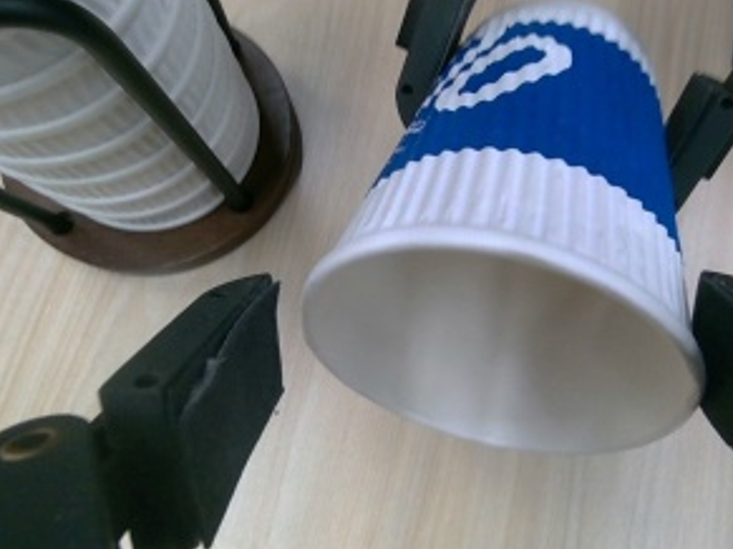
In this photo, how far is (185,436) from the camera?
0.07 m

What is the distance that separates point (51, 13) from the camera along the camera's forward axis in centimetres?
10.0

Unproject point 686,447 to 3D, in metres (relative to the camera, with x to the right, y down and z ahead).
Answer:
(0.120, 0.065, 0.193)

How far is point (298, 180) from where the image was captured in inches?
8.74

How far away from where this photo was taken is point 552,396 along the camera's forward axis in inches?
4.76

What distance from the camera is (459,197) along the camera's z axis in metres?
0.09

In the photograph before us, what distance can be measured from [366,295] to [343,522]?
118mm

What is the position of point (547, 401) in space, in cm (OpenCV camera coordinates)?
(4.2, 2.9, 12.2)

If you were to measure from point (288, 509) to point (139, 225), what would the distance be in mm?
113

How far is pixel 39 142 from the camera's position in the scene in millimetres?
138

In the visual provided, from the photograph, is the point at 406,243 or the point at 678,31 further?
the point at 678,31

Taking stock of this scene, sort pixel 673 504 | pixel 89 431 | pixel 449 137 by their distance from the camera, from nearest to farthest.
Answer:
pixel 89 431 < pixel 449 137 < pixel 673 504

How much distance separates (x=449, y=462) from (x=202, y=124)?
14.0 cm

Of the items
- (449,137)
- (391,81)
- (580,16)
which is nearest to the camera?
(449,137)

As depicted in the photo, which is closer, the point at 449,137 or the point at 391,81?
the point at 449,137

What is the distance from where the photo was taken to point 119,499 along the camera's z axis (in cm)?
7.0

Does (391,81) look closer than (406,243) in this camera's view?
No

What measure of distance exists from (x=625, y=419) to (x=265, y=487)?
135 mm

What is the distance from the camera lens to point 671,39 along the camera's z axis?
23.0cm

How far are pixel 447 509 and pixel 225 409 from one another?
0.466ft

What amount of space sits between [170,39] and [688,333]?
13.1cm

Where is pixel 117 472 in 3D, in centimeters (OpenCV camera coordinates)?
(-2.9, 2.3, 6.8)

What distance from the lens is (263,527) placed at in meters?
0.20
